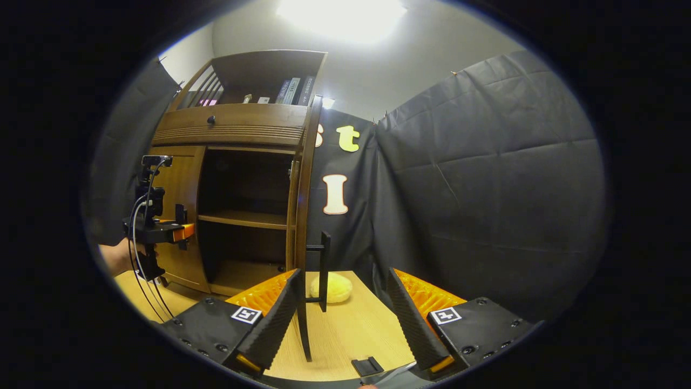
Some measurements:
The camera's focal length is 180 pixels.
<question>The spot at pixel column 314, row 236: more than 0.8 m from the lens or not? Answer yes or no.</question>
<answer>Yes</answer>
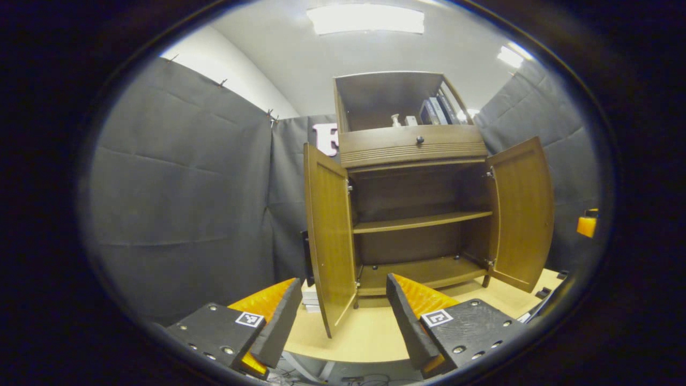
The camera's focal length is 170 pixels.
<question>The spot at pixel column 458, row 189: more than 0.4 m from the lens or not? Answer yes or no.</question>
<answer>Yes</answer>
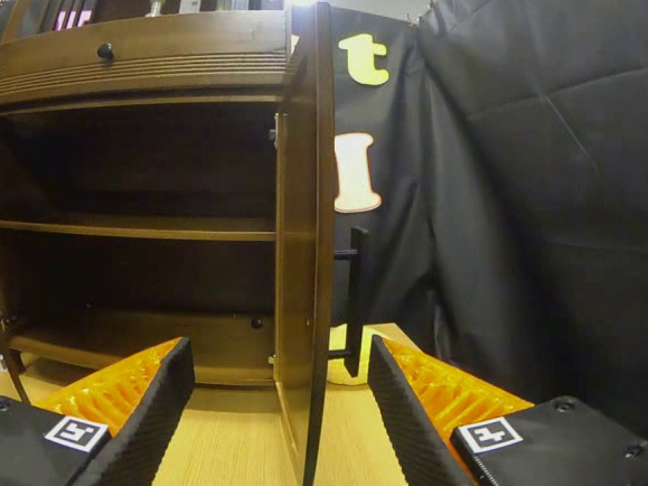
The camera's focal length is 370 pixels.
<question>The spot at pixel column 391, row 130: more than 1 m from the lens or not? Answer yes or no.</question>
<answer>Yes</answer>
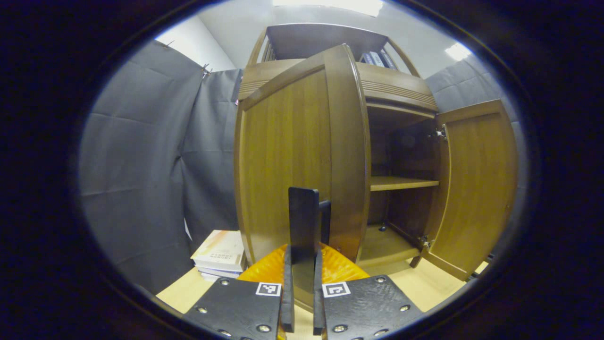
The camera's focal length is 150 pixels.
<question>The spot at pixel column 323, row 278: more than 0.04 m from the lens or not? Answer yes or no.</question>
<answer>Yes</answer>
